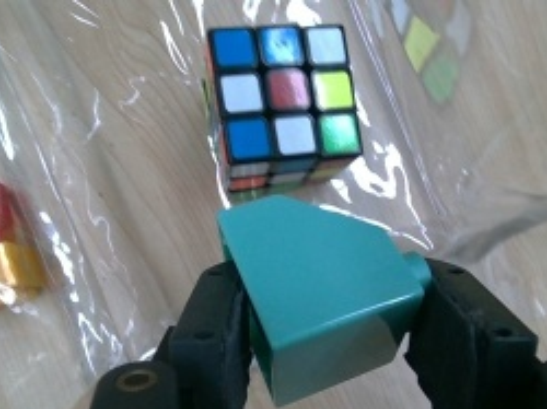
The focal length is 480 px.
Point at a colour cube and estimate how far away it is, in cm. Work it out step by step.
Position in the image: (285, 103)
Edge pixels: (212, 112), (353, 93)
Apparent size = sqrt((353 - 212)**2 + (112 - 93)**2) = 142 px
Actual size ~ 5.7 cm
Depth = focal length * actual size / apparent size = 480 * 5.7 / 142 = 19.3 cm
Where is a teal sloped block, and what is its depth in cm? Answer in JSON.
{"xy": [322, 300], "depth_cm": 8.7}
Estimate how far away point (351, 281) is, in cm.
9.0
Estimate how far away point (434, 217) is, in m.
0.257
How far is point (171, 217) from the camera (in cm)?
23.3
